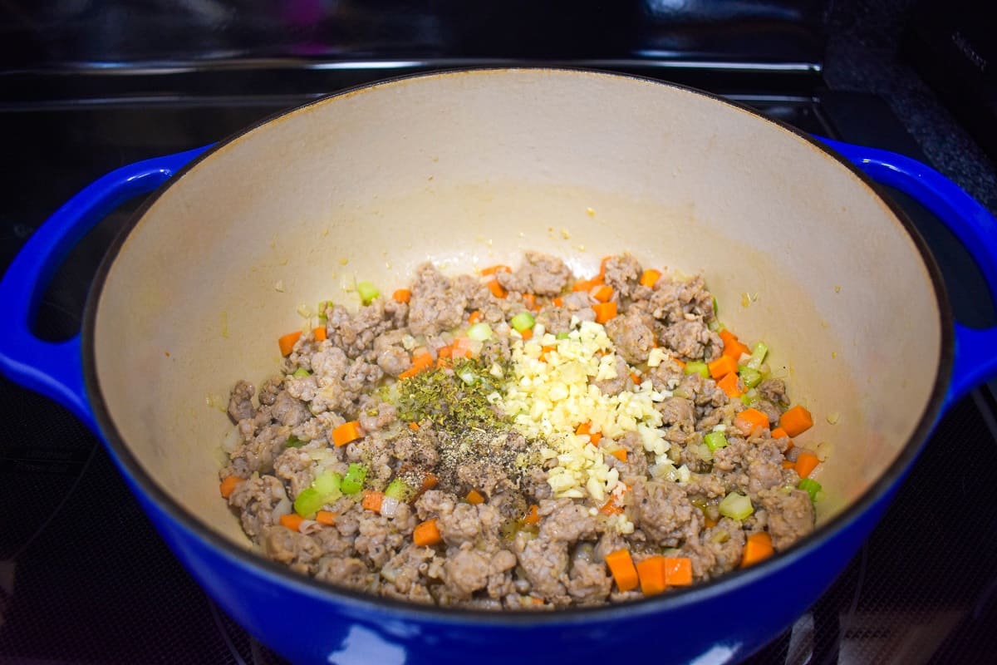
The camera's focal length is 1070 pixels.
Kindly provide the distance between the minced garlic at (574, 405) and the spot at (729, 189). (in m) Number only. 0.111
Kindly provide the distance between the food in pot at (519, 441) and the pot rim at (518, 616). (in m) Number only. 0.142
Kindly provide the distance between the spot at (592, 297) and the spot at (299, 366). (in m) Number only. 0.134
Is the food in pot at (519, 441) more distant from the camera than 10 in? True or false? true
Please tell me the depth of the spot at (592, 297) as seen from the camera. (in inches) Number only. 19.0
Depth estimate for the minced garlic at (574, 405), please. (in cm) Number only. 42.8
